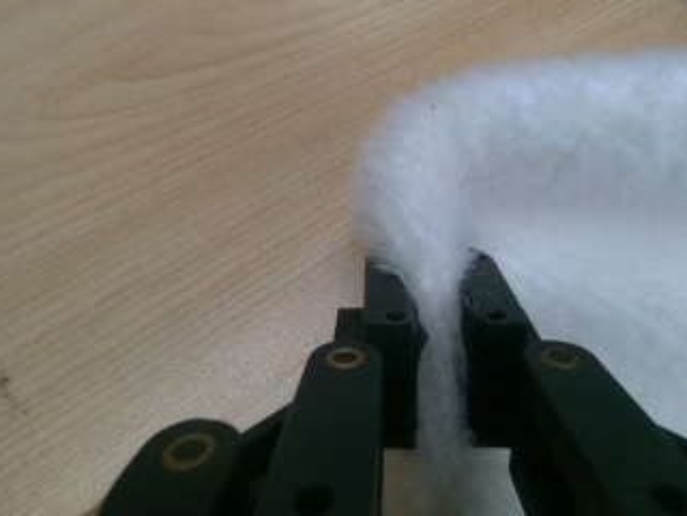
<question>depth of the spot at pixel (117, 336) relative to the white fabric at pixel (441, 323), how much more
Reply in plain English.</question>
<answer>Along the optical axis, the spot at pixel (117, 336) lies beyond the white fabric at pixel (441, 323) by 3.7 centimeters.</answer>
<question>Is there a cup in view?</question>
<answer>No, there is no cup in view.</answer>
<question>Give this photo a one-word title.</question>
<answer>Grasp</answer>
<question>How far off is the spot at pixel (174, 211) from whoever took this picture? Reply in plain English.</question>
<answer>The depth of the spot at pixel (174, 211) is 13.4 centimeters.</answer>
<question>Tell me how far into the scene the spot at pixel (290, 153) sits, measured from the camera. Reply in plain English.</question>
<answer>From the lens, the spot at pixel (290, 153) is about 13.8 centimeters away.</answer>
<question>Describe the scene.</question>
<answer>A black two-fingered gripper is pinching the edge of a fluffy white cloth. The cloth lies on a light surface with a wood-grain pattern, extending off to the right. The left side of the surface is mostly bare, apart from a small dark mark.</answer>
